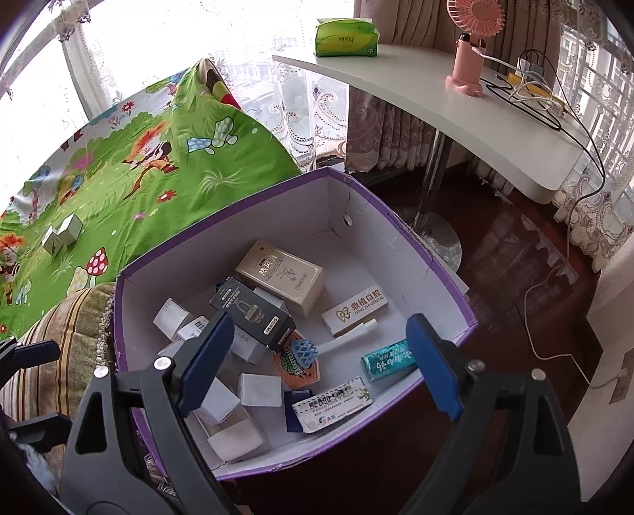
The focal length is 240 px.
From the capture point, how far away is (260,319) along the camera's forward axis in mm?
220

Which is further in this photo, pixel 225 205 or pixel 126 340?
pixel 225 205

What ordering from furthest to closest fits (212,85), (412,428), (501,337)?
(501,337)
(412,428)
(212,85)

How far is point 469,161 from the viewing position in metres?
1.151

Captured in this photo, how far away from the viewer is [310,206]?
0.320 m

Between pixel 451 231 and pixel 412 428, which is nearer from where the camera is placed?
pixel 412 428

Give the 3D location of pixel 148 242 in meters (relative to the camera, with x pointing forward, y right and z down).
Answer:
(0.244, -0.210, -0.005)

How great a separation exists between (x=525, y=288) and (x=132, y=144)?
1543 millimetres

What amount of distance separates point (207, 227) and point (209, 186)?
61 millimetres

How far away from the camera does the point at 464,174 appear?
4.146 feet

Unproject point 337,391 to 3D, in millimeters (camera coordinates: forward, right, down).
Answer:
(207, 16, 142)

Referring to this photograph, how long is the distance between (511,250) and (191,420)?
138.3 cm

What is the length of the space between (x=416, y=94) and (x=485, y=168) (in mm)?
1119

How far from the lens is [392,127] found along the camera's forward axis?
0.897m

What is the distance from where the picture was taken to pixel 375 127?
89.0cm

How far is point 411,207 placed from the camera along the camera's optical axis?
1073mm

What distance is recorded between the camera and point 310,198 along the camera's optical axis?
30.9cm

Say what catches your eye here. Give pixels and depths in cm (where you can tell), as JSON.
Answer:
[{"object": "purple cardboard box", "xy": [222, 214], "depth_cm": 25.7}, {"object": "tissue pack", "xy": [344, 38], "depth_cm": 35.8}, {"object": "white desk", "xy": [455, 103], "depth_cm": 22.8}, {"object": "pink fan", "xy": [468, 45]}]
